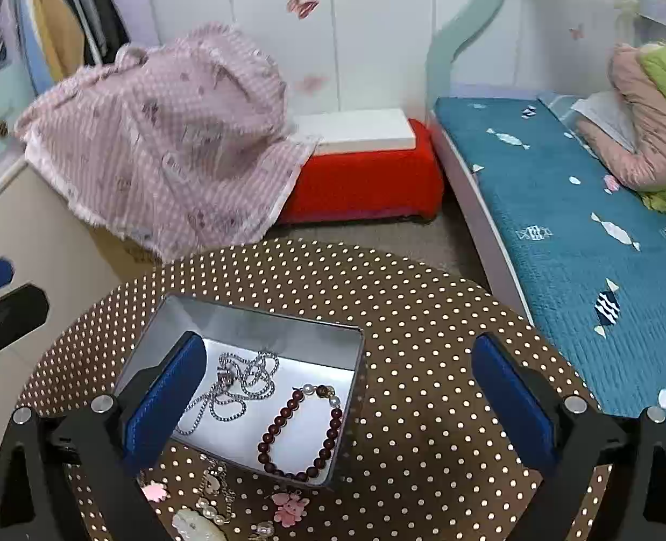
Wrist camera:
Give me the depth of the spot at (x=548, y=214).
71.6 cm.
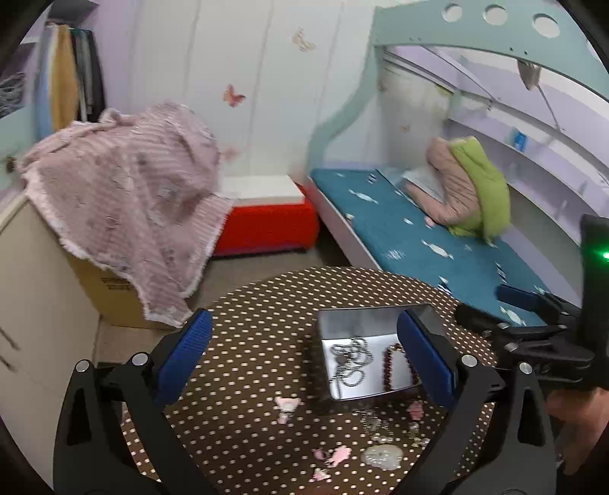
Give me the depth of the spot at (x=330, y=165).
149.3 cm.
